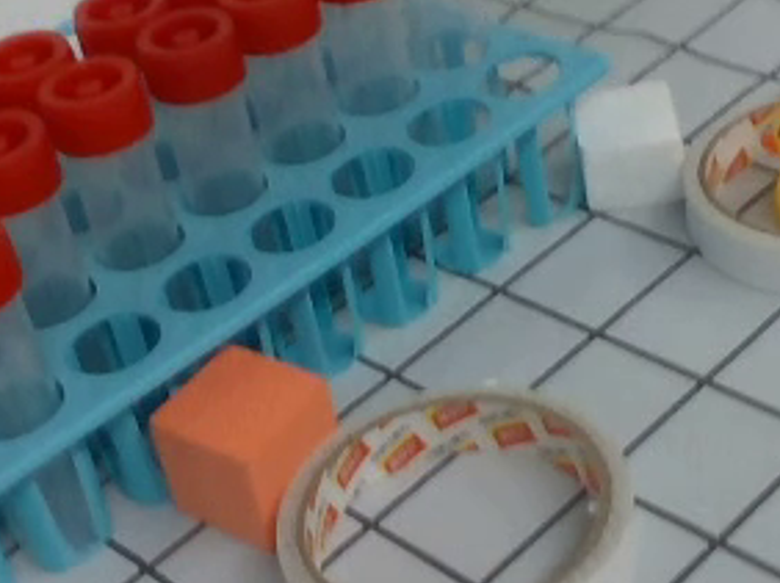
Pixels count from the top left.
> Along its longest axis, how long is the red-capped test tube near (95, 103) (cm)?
5.9cm
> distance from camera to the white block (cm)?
54.3cm
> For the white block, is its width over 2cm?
Yes
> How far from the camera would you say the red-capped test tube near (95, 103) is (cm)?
44.7cm
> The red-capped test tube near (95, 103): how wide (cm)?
2.4cm
